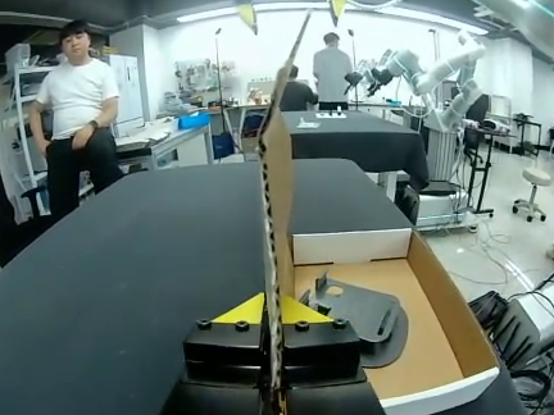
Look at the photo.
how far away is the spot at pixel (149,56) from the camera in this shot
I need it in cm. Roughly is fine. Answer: 375
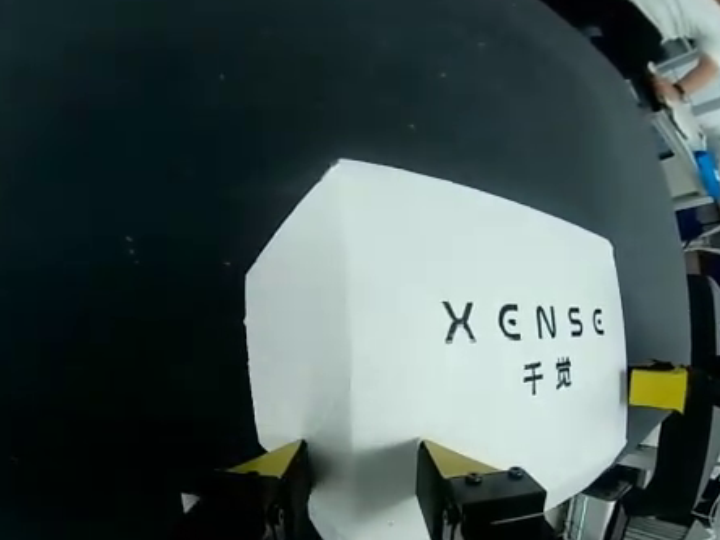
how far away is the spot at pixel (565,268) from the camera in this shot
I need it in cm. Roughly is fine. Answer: 16
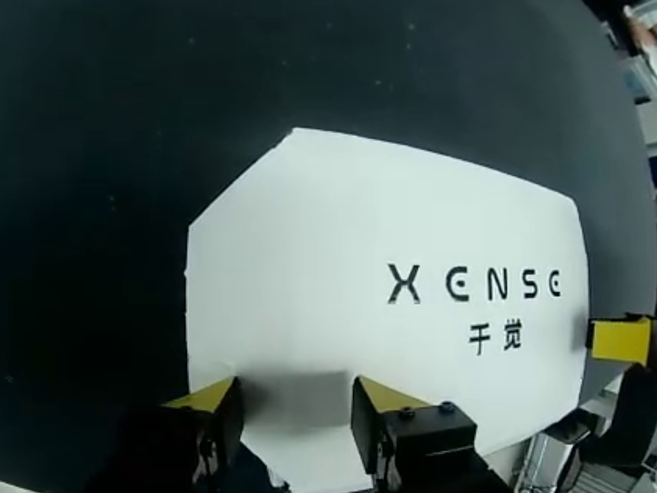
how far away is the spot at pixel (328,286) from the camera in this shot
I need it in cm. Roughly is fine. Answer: 13
